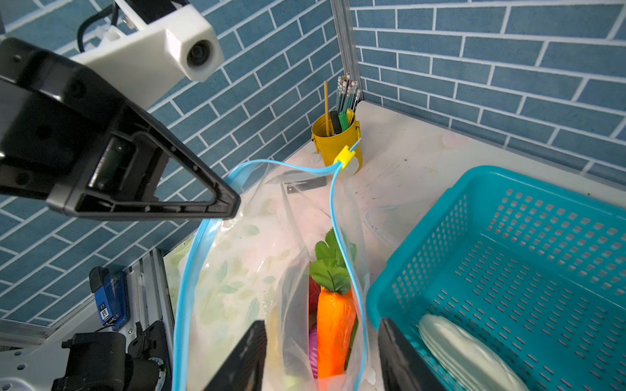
Guess how far the spot at (497, 327) is from the lens. A rough figure will do.
Answer: ~0.29 m.
The spot at (108, 150) or the spot at (369, 161): which one is nearer the camera?
Answer: The spot at (108, 150).
Need depth of the spot at (152, 372) from the camera. A rough figure will do.
Answer: ~0.36 m.
Is the camera more than 0.16 m away from the spot at (491, 47)?
Answer: Yes.
How far does the camera sit from the spot at (232, 62)? A rough figure will do.
Answer: ~0.50 m.
What distance separates the spot at (230, 215) from the camera? A rough figure will do.
Answer: ~0.14 m.
